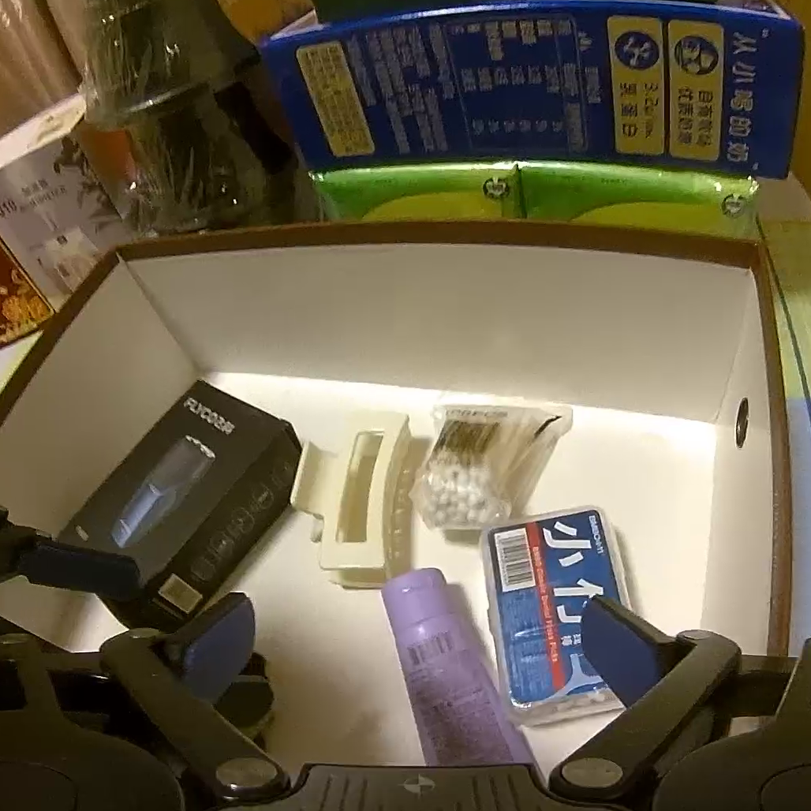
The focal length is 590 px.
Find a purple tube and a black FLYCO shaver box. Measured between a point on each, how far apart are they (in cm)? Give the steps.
Purple tube: pixel (461, 718), depth ≈ 21.7 cm
Black FLYCO shaver box: pixel (207, 480), depth ≈ 28.0 cm
Difference across the image ≈ 15.2 cm
Depth difference = 28.0 − 21.7 = 6.3 cm
Distance = √(difference across the image² + depth difference²) = √(15.2² + 6.3²) = 16.5 cm
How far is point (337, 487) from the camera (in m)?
0.28
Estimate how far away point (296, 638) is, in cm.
27.2
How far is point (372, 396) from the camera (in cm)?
34.4
